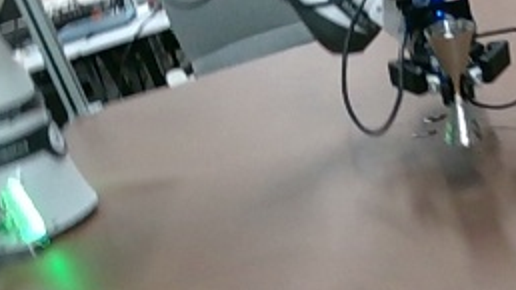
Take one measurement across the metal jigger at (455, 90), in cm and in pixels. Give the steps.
True size ~ 14.8 cm
Endpoints: (450, 16), (459, 144)
Size in the image = sqrt((459 - 450)**2 + (144 - 16)**2) = 128 px
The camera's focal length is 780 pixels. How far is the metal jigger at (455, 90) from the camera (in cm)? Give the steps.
Distance from the camera = focal length * true size / size in the image = 780 * 14.8 / 128 = 90.2 cm
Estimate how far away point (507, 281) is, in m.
0.670
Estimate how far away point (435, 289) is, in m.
0.693
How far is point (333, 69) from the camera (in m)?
1.448
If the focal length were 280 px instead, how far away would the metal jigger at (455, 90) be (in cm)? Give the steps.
Distance from the camera = focal length * true size / size in the image = 280 * 14.8 / 128 = 32.4 cm
